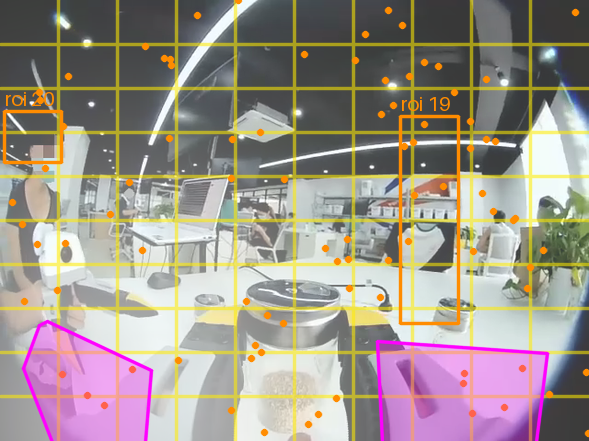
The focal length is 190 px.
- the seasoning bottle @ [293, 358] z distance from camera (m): 0.08
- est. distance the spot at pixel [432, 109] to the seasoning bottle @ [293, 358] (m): 3.70
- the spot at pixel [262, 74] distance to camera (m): 2.21
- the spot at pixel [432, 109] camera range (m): 2.22
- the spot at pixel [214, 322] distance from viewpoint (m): 0.08
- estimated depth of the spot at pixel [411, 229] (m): 1.03
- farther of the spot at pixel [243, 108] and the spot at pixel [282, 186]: spot at pixel [282, 186]
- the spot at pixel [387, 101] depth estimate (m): 2.43
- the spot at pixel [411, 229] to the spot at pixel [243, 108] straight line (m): 2.90
